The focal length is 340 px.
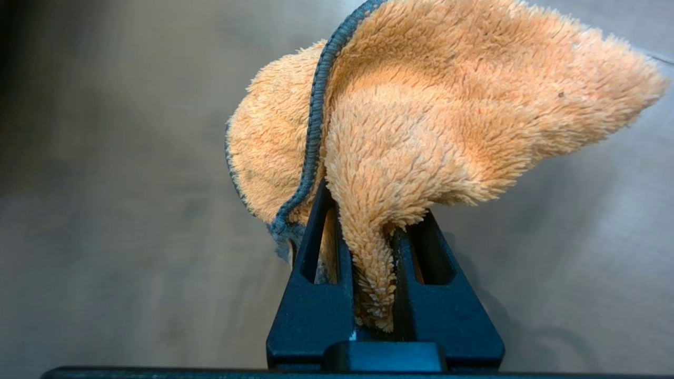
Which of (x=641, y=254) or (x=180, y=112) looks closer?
(x=641, y=254)

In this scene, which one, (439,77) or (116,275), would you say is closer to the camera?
(439,77)

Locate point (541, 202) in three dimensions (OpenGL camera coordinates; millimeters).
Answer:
(103, -6, -170)

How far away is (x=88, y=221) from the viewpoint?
0.282 m

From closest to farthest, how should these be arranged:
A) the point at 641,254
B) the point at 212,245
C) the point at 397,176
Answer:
the point at 397,176, the point at 641,254, the point at 212,245

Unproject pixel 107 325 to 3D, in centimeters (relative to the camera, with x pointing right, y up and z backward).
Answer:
(-20.0, -11.7, -29.3)

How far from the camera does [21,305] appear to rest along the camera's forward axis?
345 mm

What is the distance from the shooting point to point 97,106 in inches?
10.34

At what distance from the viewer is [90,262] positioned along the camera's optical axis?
0.937 ft

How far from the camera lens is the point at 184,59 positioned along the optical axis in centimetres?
23.0

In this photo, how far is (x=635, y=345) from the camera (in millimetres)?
164

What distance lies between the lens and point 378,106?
9.4 centimetres

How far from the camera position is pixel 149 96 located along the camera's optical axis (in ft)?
0.799

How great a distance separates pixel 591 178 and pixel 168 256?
0.264m

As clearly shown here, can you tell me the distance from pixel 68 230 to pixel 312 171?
296 mm

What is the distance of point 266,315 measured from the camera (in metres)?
0.235

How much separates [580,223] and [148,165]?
0.275 meters

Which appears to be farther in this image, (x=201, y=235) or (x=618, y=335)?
(x=201, y=235)

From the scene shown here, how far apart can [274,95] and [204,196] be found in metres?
0.145

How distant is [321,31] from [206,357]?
23.8 centimetres

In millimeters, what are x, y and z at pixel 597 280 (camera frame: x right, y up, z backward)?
(129, -44, -166)

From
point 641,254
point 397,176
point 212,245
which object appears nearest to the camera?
point 397,176

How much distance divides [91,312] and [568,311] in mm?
361
